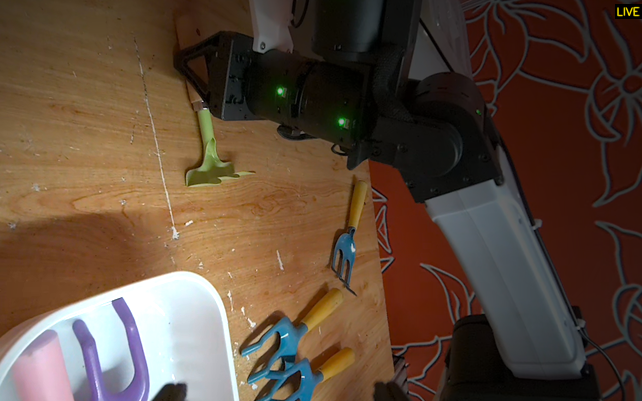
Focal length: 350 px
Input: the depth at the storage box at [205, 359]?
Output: 28.3 centimeters
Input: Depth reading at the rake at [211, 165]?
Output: 36.7 centimeters
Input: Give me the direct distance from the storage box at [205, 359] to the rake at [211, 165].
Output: 18.4 centimeters
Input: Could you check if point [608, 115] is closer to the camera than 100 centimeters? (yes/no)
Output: yes
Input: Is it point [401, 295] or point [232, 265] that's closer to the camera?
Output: point [232, 265]
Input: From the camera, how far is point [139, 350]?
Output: 24.8 centimeters
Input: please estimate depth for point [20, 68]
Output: 21.8 centimeters
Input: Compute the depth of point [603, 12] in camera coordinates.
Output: 69.3 centimeters
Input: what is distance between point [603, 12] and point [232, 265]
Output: 77.5 centimeters
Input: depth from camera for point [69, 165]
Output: 24.0 centimeters
